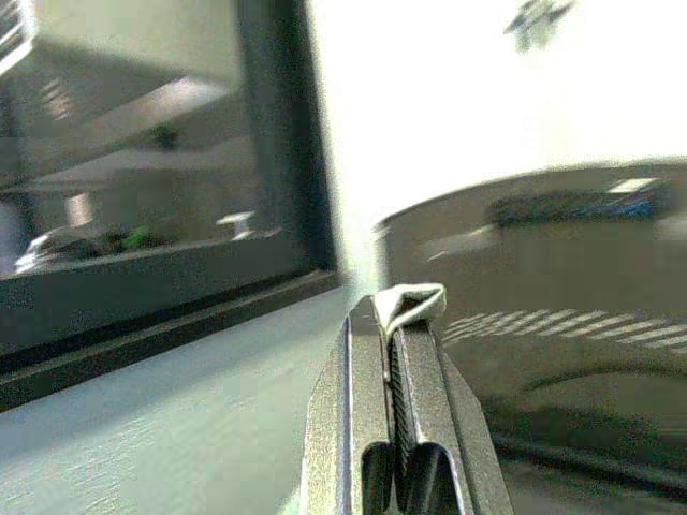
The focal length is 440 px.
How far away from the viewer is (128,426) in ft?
1.354

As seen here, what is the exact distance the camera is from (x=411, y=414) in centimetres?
7.2

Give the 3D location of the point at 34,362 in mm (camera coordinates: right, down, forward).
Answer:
(-264, 92, 364)

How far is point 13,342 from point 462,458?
40.8 cm

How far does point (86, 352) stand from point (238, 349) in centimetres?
18.2

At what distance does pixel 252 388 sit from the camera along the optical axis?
0.544 metres

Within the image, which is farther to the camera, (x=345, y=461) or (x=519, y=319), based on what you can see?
(x=519, y=319)

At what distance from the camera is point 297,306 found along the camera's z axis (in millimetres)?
640

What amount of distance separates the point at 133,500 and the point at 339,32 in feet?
2.508

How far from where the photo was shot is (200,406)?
1.575 ft

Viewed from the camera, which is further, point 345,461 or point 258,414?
point 258,414

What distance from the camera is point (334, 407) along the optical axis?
0.245ft

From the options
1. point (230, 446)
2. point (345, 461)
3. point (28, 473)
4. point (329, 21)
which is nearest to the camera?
point (345, 461)

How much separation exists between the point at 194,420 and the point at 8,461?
0.170 metres

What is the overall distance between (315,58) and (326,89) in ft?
0.199

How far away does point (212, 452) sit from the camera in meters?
0.489

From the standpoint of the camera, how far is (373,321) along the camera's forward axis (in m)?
0.093

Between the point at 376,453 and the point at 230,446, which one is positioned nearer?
the point at 376,453

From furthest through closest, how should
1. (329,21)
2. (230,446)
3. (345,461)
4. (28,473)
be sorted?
1. (329,21)
2. (230,446)
3. (28,473)
4. (345,461)

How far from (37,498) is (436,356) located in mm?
421

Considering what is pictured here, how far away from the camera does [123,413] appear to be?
1.349ft

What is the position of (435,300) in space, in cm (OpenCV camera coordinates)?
(2.0, 1.1, 9.7)

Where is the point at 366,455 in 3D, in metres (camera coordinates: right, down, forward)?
(0.003, 0.031, 0.066)
